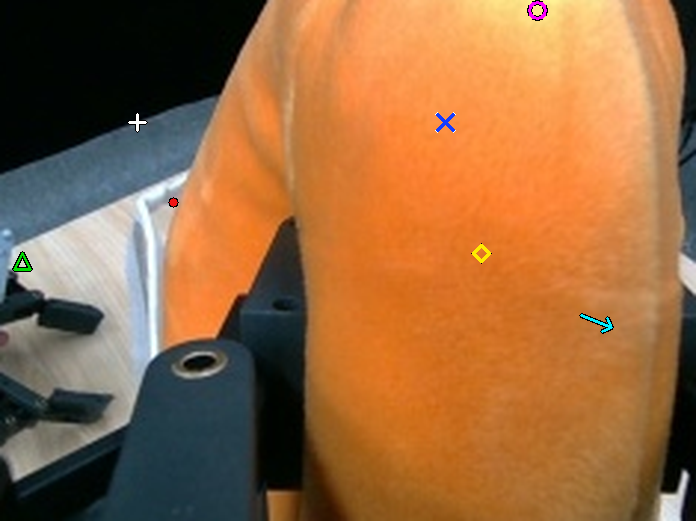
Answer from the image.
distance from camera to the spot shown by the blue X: 63 mm
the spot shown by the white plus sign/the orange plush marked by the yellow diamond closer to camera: The orange plush marked by the yellow diamond
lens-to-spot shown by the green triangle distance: 548 mm
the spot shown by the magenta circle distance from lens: 61 mm
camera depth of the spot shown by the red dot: 293 mm
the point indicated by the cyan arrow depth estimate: 64 mm
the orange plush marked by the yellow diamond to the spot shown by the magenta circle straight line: 25 mm
